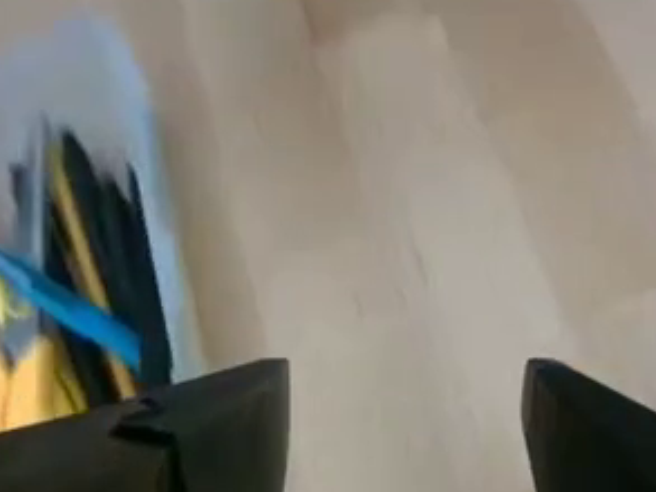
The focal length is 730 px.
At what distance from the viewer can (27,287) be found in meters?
0.26

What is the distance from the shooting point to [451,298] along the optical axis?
237 millimetres

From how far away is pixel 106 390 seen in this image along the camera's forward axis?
24.9cm

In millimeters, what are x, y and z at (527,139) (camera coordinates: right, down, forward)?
(68, -36, 247)

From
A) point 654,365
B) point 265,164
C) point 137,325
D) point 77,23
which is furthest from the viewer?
point 77,23

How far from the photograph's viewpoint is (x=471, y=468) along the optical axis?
8.52 inches

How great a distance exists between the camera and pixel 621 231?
0.23 m

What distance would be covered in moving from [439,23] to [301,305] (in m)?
0.12

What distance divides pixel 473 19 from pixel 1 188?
0.20m

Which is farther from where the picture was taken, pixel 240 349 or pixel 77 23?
pixel 77 23

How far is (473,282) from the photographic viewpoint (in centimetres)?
23.6

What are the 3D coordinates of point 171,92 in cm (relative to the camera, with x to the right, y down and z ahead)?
(-6.5, -6.3, 30.4)

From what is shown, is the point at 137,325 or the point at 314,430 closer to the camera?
the point at 314,430

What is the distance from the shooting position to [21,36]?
34.5cm

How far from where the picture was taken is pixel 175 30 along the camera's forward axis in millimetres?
316

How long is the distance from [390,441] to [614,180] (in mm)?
111

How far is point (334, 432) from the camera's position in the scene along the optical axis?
0.23 m

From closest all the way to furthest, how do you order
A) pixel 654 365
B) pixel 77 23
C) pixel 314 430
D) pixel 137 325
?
pixel 654 365, pixel 314 430, pixel 137 325, pixel 77 23

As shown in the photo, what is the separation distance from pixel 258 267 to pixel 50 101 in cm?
11.0

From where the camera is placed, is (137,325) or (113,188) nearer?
(137,325)

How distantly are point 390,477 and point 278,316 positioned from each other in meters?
0.07

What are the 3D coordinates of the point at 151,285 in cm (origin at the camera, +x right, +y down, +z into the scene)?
(-6.4, 1.4, 26.3)
